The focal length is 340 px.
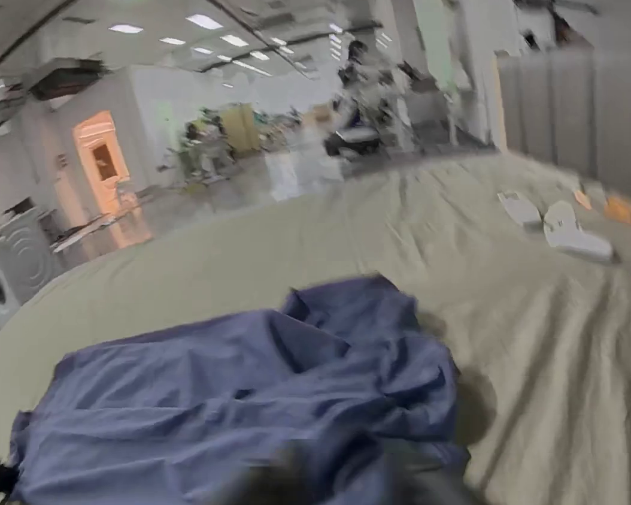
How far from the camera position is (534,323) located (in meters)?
0.321

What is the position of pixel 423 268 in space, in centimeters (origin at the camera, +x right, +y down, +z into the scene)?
(16.1, 2.1, 49.1)

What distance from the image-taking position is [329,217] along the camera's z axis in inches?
31.80

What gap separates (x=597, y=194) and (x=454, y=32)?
12.305 ft

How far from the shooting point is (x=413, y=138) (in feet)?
14.969

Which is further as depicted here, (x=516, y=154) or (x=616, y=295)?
(x=516, y=154)

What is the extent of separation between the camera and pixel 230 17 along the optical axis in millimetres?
6291

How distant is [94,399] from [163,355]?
12.4 cm

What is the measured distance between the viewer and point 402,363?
0.925ft

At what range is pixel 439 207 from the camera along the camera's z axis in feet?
2.274

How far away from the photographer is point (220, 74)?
684.2 centimetres

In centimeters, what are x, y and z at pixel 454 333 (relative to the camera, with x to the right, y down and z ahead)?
(15.4, 8.8, 34.8)

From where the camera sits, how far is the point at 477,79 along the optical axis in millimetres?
3095

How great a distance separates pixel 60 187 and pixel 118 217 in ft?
6.893

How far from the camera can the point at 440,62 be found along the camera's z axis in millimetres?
3518

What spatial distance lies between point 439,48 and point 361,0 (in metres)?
3.995

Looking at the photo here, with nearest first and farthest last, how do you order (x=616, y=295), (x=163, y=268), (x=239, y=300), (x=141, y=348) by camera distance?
(x=616, y=295), (x=141, y=348), (x=239, y=300), (x=163, y=268)

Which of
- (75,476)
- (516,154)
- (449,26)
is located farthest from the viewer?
(449,26)

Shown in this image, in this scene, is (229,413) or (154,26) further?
(154,26)

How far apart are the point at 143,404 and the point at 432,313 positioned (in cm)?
37.1

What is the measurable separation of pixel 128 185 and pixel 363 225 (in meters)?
7.039

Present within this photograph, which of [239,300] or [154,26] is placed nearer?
[239,300]

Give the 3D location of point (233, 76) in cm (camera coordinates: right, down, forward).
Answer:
(-183.7, -389.7, 684.7)
